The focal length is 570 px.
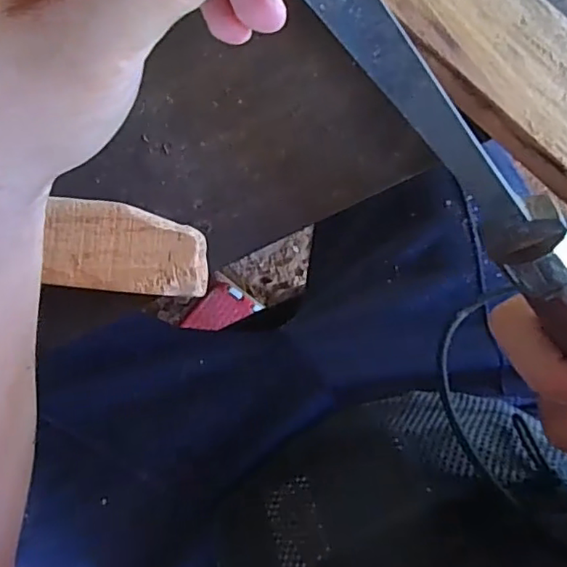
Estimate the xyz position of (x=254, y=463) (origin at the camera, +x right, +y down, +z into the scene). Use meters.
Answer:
(-0.025, 0.118, 0.422)

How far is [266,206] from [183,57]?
0.090 m

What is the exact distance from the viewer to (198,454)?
43.3 cm

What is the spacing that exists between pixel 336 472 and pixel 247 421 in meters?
0.085

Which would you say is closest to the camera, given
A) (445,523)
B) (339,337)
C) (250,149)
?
(250,149)

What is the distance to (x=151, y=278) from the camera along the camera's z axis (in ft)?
0.873

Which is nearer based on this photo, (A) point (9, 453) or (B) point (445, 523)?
(A) point (9, 453)

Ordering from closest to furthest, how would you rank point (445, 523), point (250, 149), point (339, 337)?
1. point (250, 149)
2. point (445, 523)
3. point (339, 337)

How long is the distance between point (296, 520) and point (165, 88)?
260mm

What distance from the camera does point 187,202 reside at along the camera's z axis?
28.6 centimetres

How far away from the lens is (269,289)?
1.037 m

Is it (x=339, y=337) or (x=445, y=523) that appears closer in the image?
(x=445, y=523)

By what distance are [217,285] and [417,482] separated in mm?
511

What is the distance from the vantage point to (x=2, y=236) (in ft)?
0.578

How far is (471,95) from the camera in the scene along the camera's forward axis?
11.14 inches

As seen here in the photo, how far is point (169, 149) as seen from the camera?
0.935 ft

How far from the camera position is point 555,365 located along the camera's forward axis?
0.228 metres

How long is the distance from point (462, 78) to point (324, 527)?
255 millimetres

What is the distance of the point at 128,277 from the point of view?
0.868 ft

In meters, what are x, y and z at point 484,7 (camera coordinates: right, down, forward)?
(0.095, -0.136, 0.276)

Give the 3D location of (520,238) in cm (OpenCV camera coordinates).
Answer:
(7.2, -1.7, 19.3)

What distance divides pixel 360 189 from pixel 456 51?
0.261 ft
